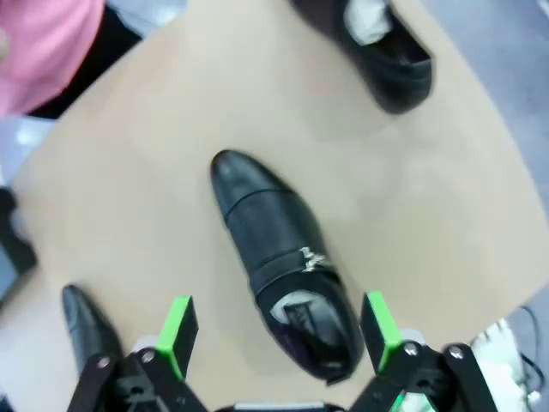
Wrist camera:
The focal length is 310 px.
* **point (366,153) depth from viewpoint (millimetres):** 337
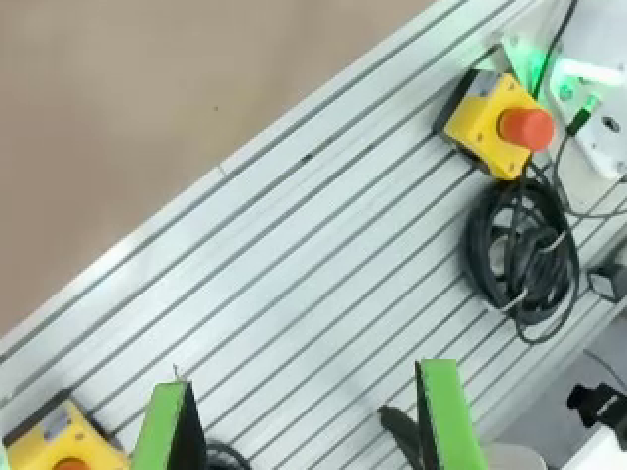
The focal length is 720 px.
* **point (258,252) depth from viewpoint (millimetres):** 624
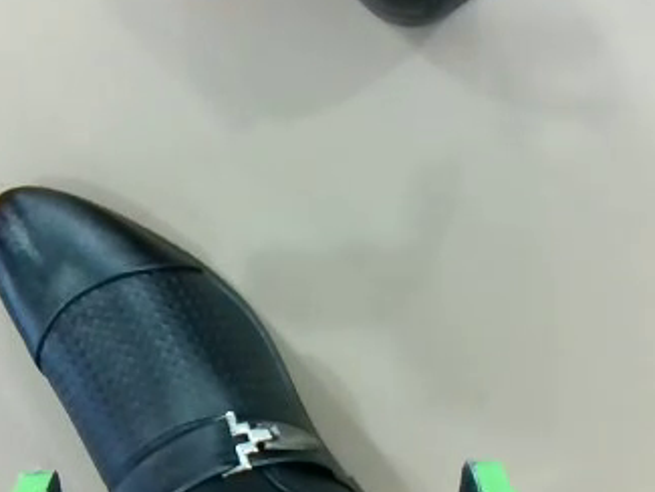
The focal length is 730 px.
* **point (75,49) depth from viewpoint (millimetres):** 328
